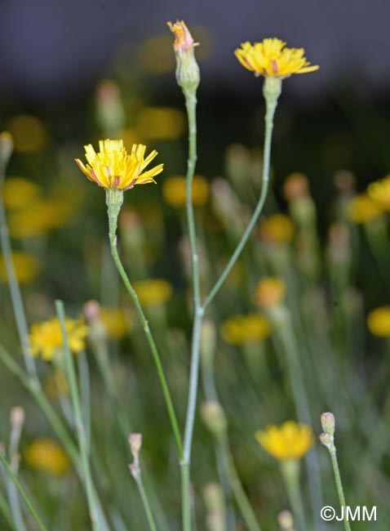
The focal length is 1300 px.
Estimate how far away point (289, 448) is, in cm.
41.3
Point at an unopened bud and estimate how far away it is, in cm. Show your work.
Location: (185, 57)
Endpoints: (179, 20), (191, 91)
Size in pixels = √((191 − 179)² + (91 − 20)²) = 72 px
Actual size ≈ 2.0 cm
Distance from the camera = focal length × actual size / size in pixels = 1300 × 2.0 / 72 = 36.1 cm
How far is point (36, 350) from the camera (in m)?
0.424
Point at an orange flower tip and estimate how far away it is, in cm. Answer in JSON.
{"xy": [181, 36], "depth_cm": 36.1}
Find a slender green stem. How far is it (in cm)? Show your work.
Location: (148, 334)
Endpoints: (107, 192), (180, 459)
Size in pixels = √((180 − 107)² + (459 − 192)²) = 277 px
Actual size ≈ 7.2 cm
Distance from the camera = focal length × actual size / size in pixels = 1300 × 7.2 / 277 = 33.8 cm
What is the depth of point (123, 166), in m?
0.332
